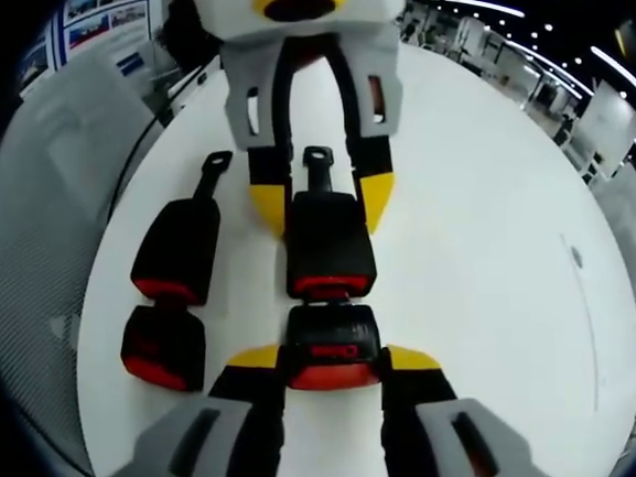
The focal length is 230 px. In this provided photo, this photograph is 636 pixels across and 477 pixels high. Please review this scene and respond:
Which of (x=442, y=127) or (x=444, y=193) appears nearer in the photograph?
(x=444, y=193)

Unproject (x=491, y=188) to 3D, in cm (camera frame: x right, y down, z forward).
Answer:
(21.9, -6.5, 23.2)

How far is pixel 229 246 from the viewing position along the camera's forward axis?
160 millimetres

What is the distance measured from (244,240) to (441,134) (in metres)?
0.310

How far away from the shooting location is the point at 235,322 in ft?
0.432

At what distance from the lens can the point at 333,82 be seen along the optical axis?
362 millimetres

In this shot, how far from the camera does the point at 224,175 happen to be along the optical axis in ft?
0.657

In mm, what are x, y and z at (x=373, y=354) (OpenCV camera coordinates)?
(27, 57, 103)

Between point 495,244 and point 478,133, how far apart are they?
0.899ft

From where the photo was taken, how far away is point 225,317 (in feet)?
0.435

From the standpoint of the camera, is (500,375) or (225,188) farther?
(225,188)

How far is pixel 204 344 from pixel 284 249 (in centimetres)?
8.4

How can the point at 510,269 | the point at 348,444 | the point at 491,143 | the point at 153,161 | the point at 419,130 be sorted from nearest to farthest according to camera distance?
1. the point at 348,444
2. the point at 510,269
3. the point at 153,161
4. the point at 419,130
5. the point at 491,143

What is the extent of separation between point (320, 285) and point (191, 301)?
0.079 m

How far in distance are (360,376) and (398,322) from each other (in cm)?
5.2

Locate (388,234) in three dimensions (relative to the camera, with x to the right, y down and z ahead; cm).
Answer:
(5.5, -0.4, 17.7)

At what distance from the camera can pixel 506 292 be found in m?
0.154

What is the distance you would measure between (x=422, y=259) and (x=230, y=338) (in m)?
0.147

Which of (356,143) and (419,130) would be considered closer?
(356,143)

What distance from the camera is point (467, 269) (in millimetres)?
165

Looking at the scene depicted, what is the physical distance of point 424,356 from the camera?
3.38 inches

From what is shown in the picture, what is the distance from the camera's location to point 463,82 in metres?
0.611

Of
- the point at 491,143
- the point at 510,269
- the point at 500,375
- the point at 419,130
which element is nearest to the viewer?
the point at 500,375
